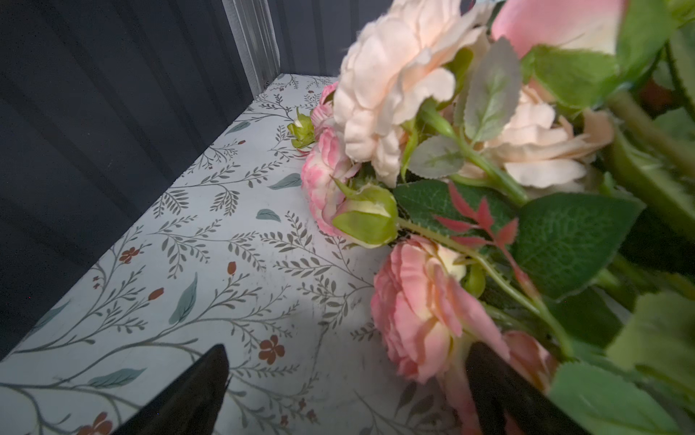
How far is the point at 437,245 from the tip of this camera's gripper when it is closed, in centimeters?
5.5

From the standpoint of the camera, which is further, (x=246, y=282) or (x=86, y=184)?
(x=86, y=184)

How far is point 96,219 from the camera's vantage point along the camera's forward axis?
0.231m

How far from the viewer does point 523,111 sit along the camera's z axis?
86 millimetres

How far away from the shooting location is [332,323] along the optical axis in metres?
0.147

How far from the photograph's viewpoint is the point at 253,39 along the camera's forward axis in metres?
0.370

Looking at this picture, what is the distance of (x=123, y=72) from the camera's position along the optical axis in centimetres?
23.2

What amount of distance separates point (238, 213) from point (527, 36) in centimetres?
20.7

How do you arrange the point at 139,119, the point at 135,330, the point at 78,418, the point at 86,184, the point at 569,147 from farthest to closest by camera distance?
the point at 139,119, the point at 86,184, the point at 135,330, the point at 78,418, the point at 569,147

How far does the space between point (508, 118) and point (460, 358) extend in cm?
7.9

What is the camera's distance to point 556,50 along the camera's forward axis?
89 mm

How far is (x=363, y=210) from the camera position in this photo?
10.3 centimetres

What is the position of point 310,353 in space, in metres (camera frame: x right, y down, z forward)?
(-0.021, 0.072, 0.138)

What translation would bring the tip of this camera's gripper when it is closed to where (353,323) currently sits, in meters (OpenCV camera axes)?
(0.004, 0.008, 0.052)

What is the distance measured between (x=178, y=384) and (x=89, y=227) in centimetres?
24.8

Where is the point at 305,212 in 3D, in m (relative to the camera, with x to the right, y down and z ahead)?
(-0.035, -0.004, 0.203)

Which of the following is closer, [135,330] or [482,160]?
[482,160]

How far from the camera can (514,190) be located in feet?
0.273

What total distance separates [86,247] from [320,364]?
0.251m

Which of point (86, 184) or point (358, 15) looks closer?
point (86, 184)

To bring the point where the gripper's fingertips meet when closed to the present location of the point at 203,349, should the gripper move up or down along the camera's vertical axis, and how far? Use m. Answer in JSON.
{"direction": "down", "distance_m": 0.021}

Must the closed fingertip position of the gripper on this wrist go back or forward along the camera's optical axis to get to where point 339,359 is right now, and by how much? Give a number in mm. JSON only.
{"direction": "forward", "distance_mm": 41}

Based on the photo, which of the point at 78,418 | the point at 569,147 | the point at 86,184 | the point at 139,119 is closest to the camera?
the point at 569,147

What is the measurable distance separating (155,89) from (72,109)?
0.258ft

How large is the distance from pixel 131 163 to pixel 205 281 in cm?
17.7

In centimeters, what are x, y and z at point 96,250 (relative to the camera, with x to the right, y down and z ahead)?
(-24.2, 2.9, 23.4)

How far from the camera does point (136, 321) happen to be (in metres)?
0.155
